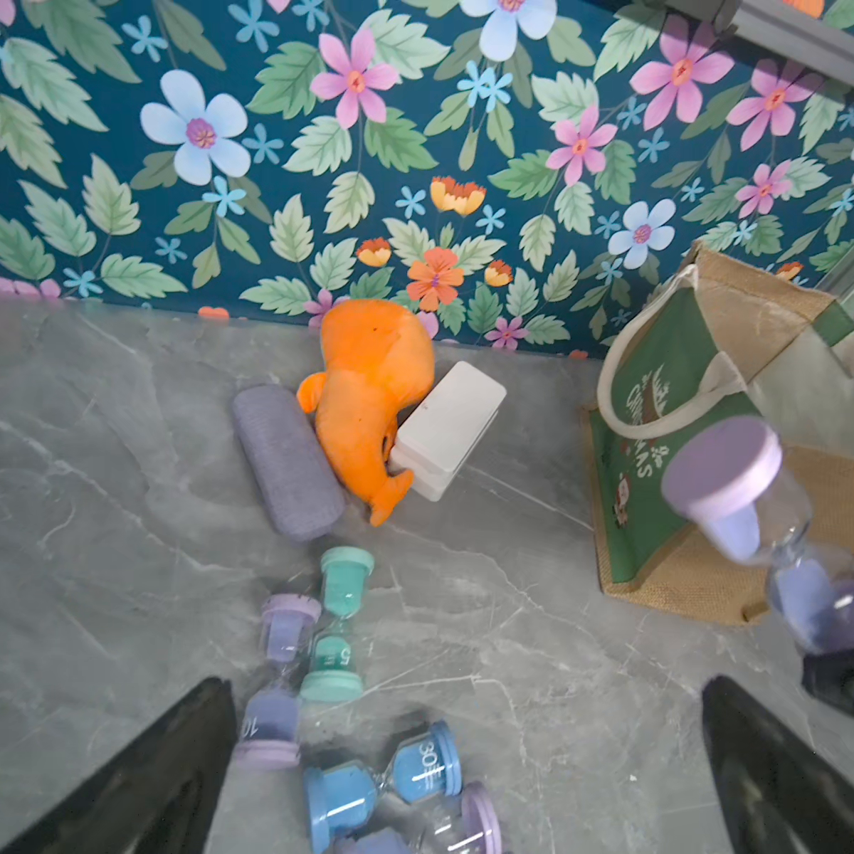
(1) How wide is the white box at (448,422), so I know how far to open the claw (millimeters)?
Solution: 68 mm
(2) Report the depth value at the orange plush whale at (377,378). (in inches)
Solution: 18.2 in
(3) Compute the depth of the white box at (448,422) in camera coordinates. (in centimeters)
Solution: 48.0 cm
